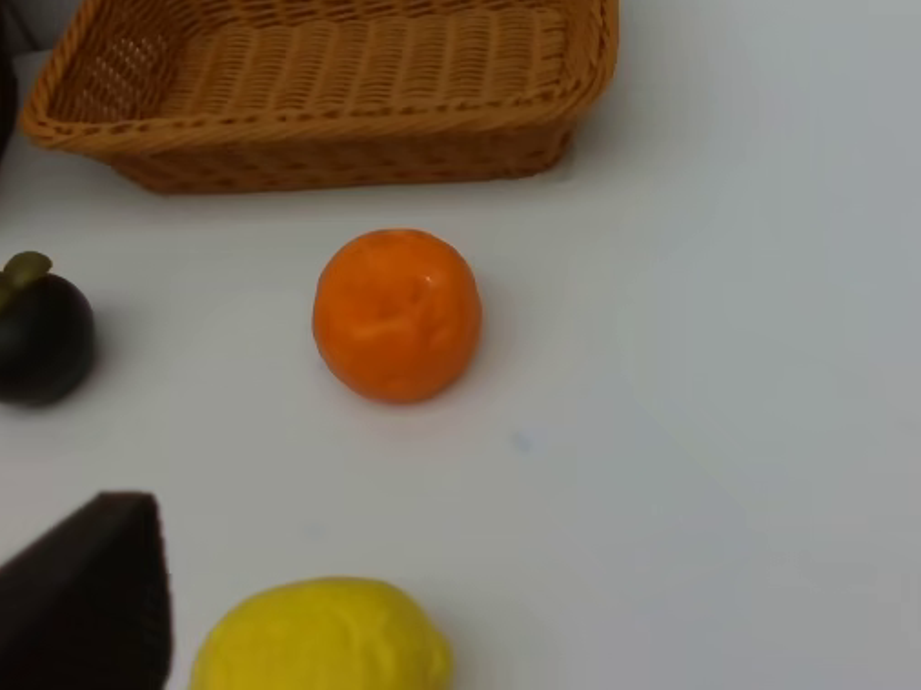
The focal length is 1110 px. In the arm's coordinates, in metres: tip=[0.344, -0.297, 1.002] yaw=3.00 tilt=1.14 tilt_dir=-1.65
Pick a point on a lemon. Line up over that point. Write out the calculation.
Lemon: at (319, 636)
Where the gripper would land: below the picture
Error right in the picture ≈ -0.086 m
Error up in the picture ≈ 0.088 m
Picture right, in the arm's axes = (cos(yaw), sin(yaw)) = (cos(3.00), sin(3.00)) = (-0.990, 0.141)
Picture up, in the arm's axes = (-sin(yaw), cos(yaw)) = (-0.141, -0.990)
Move = error right * picture right + error up * picture up = -0.086 * (-0.990, 0.141) + 0.088 * (-0.141, -0.990) = (0.073, -0.099) m
Target = tip + move = (0.344, -0.297) + (0.073, -0.099) = (0.417, -0.396) m
Distance to move = sqrt(0.073^2 + (-0.099)^2) = 0.123 m
Lined up to begin with (within 0.02 m)? 0.123 >= 0.02, so no
